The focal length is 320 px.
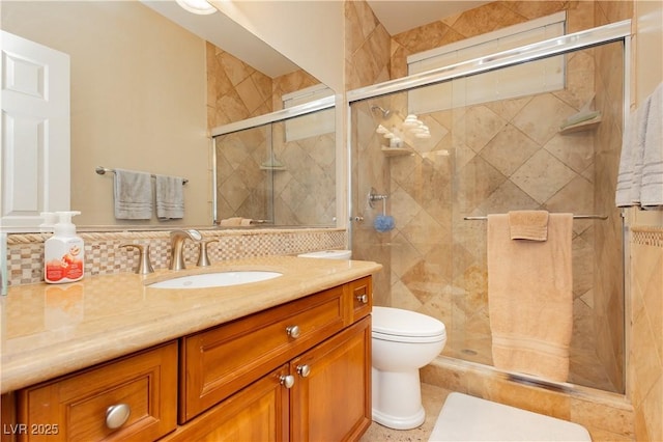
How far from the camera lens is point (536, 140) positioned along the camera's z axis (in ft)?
6.90

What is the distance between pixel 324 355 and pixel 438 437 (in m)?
0.83

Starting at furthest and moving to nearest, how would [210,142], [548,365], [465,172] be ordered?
[465,172]
[548,365]
[210,142]

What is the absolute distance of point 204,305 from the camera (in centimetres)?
58

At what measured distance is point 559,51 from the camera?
1.60 m

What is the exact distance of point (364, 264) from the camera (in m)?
1.18

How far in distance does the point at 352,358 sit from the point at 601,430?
4.12ft

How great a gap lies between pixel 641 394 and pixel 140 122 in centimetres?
214

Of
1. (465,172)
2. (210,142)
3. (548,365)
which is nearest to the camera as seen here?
(210,142)

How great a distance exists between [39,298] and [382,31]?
292 cm

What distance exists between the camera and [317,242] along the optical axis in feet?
5.94

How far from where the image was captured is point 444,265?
2283mm

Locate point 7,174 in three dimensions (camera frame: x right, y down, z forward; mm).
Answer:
(-765, -109, 749)

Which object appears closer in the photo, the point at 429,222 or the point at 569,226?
the point at 569,226

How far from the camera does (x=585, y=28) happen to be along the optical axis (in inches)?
86.4

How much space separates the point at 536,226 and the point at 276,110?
145cm

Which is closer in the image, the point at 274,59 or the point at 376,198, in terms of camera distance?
the point at 274,59

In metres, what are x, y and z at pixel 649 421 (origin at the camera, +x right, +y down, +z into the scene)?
(1.18, 0.74, 1.18)

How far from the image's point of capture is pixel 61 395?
0.40 m

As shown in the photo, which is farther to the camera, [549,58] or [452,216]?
[452,216]

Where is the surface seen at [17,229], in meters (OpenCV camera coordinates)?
(-0.76, 0.02, 0.77)

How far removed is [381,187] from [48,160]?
1929 millimetres

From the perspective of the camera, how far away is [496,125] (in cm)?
219
